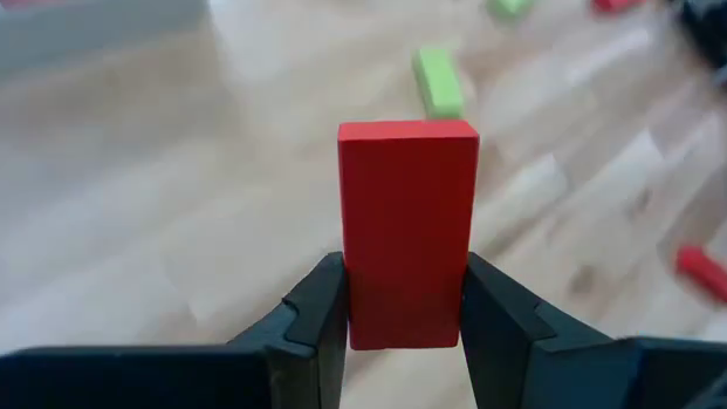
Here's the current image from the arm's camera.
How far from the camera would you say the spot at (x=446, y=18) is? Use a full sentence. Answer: Measured from the camera, the spot at (x=446, y=18) is 14.0 inches away.
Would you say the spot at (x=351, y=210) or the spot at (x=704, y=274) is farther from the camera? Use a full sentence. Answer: In this photo, of the spot at (x=351, y=210) and the spot at (x=704, y=274), the more distant one is the spot at (x=704, y=274).
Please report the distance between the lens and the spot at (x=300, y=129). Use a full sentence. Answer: The distance from the camera to the spot at (x=300, y=129) is 11.0 inches.
